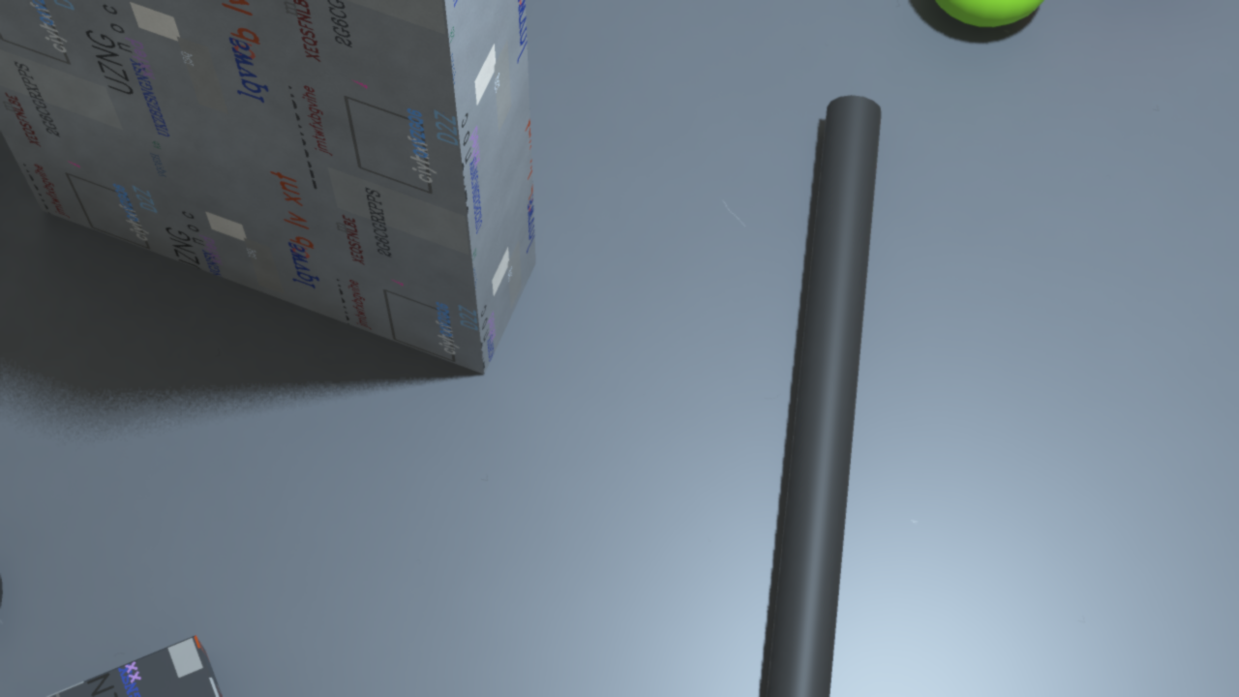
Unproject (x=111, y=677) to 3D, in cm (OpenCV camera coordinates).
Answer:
(-19.7, 12.7, 73.9)

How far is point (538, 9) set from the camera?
90.3cm

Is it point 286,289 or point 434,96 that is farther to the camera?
point 286,289

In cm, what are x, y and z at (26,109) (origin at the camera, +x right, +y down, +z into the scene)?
(-23.7, -9.5, 76.1)

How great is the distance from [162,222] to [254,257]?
4.3 cm

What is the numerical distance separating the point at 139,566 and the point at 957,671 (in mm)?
337

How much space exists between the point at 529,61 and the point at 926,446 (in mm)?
259

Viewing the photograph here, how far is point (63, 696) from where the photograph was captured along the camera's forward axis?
0.735 metres

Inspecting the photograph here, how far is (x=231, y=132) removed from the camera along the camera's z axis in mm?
707

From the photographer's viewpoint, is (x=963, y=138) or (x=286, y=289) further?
(x=963, y=138)

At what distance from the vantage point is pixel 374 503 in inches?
31.36

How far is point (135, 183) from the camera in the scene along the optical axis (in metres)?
0.784

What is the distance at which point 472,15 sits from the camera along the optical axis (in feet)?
1.994

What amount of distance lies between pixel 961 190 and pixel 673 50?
15.0 cm

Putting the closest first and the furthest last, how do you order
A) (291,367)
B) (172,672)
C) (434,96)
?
(434,96)
(172,672)
(291,367)

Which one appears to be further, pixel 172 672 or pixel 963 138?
pixel 963 138

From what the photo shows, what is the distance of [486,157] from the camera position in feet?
2.264

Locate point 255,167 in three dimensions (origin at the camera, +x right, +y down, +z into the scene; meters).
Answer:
(-0.139, -0.069, 0.727)

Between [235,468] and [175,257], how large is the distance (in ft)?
0.339

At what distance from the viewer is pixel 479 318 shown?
774mm

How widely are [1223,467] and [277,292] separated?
41.4 centimetres

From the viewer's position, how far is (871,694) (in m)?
0.767

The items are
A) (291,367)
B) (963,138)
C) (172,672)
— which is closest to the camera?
(172,672)
